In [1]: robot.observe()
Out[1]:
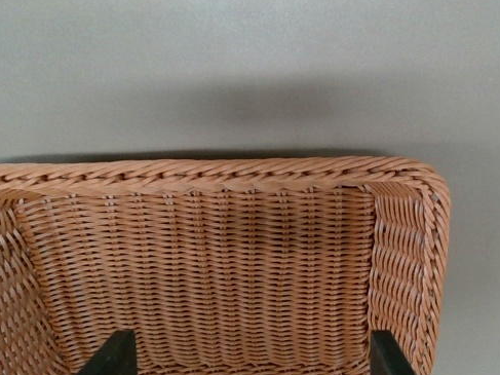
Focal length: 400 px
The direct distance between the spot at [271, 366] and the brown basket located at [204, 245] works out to 5.2in.
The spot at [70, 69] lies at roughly 11.2in from the camera.
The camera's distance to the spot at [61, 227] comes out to 12.5in.
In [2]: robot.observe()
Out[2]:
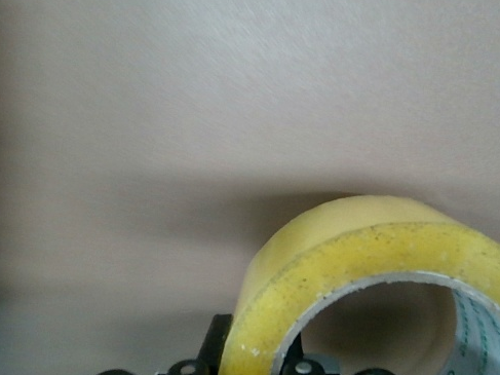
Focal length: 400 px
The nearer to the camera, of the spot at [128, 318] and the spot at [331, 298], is the spot at [331, 298].
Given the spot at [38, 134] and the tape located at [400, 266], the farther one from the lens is the spot at [38, 134].
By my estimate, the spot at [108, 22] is 6.7in from the camera.
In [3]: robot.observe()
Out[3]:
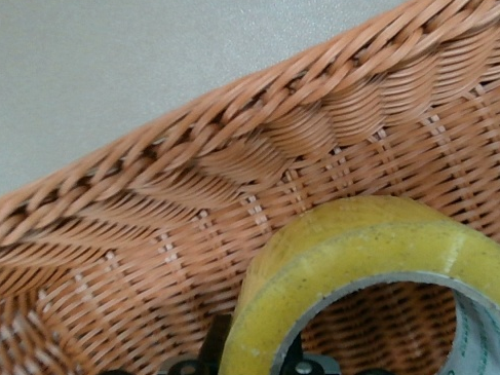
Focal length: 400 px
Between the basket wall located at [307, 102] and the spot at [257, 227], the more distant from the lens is the spot at [257, 227].
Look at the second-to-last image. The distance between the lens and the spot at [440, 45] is 6.2in.
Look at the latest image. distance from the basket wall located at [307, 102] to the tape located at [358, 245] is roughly 1.7in
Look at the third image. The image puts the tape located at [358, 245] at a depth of 4.2in.
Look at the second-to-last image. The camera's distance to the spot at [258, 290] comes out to 4.5in.
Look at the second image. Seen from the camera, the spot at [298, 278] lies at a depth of 4.3in.
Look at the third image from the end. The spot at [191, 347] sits 13.9in from the camera.
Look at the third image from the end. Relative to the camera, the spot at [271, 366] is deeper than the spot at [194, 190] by 2.2in.
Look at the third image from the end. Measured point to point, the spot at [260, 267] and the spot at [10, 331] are 7.9in apart.
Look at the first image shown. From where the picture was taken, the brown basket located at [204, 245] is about 12.5in away.
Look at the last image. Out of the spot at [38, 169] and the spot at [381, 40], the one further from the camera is the spot at [38, 169].
